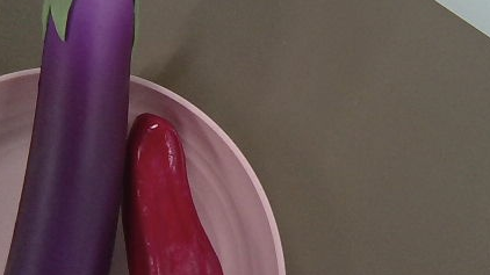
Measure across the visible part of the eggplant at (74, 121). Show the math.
Actual size ~ 3.6 cm
Edge pixels: (35, 114), (127, 131)
Size in pixels = sqrt((127 - 35)**2 + (131 - 114)**2) = 94 px
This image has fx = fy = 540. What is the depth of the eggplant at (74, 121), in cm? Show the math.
Distance = focal length * actual size / size in pixels = 540 * 3.6 / 94 = 20.7 cm
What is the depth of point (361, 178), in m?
0.27
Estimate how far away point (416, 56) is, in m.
0.29
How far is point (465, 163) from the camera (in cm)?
27.6
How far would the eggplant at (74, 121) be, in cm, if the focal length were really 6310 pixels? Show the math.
Distance = focal length * actual size / size in pixels = 6310 * 3.6 / 94 = 241.7 cm
